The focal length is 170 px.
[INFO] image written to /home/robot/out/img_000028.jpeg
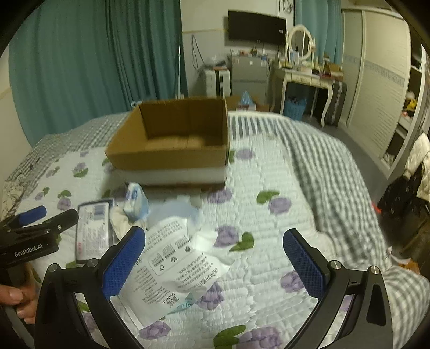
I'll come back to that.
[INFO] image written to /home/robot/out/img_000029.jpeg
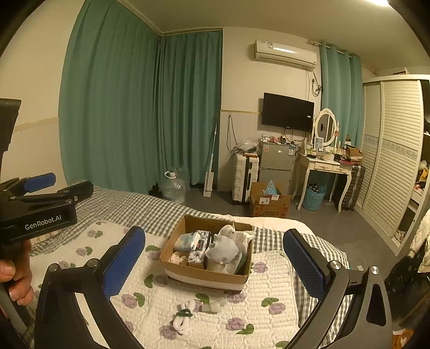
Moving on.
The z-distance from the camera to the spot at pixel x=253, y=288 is 0.39 m.
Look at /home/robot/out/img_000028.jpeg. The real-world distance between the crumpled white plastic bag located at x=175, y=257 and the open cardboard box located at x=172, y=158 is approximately 0.15 m.
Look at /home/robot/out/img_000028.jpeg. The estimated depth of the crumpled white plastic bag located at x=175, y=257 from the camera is 0.16 m.
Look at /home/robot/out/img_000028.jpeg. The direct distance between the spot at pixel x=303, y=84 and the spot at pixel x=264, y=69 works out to 0.73 m.
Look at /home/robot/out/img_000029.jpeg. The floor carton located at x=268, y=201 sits 1.63 m from the camera.
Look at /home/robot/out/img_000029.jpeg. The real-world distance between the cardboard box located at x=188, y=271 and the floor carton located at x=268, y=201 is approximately 1.43 m.
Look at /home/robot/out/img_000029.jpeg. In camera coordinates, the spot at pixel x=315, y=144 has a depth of 1.91 m.
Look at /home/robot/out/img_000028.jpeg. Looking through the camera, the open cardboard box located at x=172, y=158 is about 0.26 m away.
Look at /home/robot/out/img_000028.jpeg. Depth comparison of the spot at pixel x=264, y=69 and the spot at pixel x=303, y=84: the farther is the spot at pixel x=303, y=84.
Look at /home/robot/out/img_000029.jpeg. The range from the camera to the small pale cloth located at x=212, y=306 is 0.33 m.
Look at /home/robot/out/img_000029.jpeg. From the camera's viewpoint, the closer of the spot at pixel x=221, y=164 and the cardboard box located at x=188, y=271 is the cardboard box located at x=188, y=271.
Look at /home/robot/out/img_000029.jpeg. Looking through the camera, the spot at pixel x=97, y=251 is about 0.42 m away.
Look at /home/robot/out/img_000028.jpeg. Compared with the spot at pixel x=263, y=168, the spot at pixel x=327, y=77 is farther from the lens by 1.03 m.
